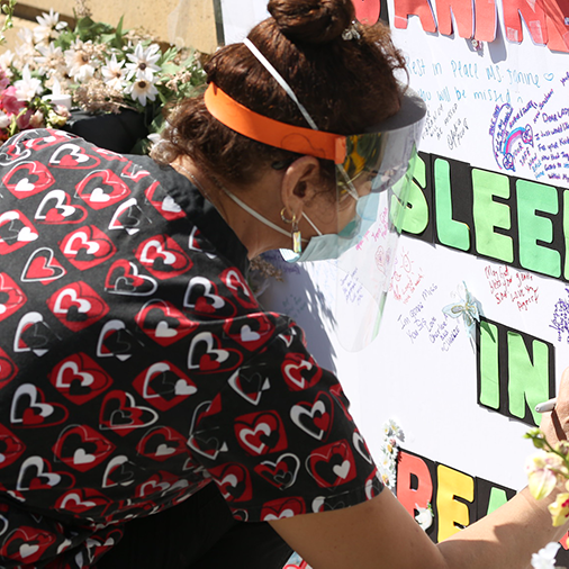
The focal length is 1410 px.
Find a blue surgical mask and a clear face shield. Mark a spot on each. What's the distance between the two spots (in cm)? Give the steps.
Blue surgical mask: pixel (322, 240), depth ≈ 160.4 cm
Clear face shield: pixel (355, 206), depth ≈ 159.9 cm
Gap in the image plane ≈ 5.4 cm
Depth gap = 160.4 - 159.9 = 0.5 cm
Total distance = √(gap in the image plane² + depth gap²) = √(5.4² + 0.5²) = 5.4 cm
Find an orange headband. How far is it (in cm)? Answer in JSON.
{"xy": [273, 128], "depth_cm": 149.1}
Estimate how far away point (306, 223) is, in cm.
157.0
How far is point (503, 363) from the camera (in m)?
1.98
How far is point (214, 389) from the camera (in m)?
1.41
